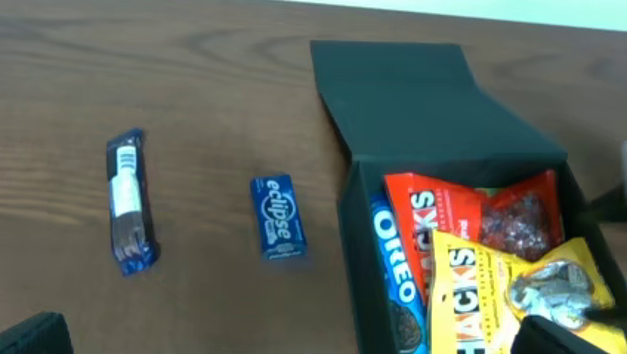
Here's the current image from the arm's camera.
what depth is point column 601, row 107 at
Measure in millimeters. 610 millimeters
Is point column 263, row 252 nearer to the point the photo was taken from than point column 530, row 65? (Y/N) Y
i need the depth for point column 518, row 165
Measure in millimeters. 440 millimeters
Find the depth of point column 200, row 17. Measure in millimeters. 600 millimeters
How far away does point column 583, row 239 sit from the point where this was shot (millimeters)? 409 millimeters
